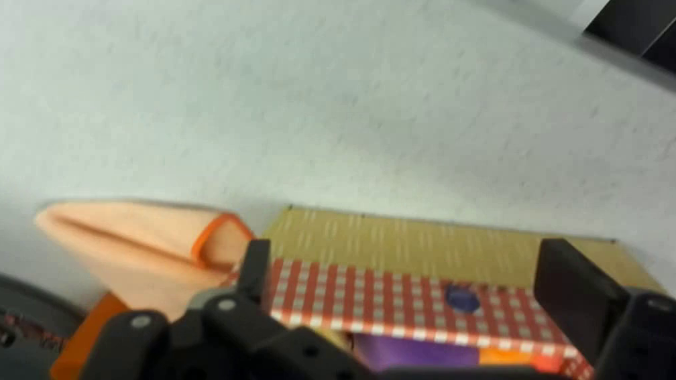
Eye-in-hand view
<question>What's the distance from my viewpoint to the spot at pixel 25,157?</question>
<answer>Depth: 33.1 centimeters.</answer>
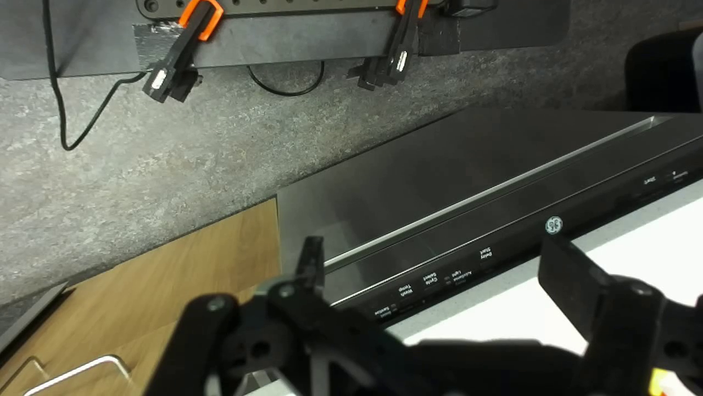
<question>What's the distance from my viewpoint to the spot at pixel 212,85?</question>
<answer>Depth: 108.8 centimeters.</answer>
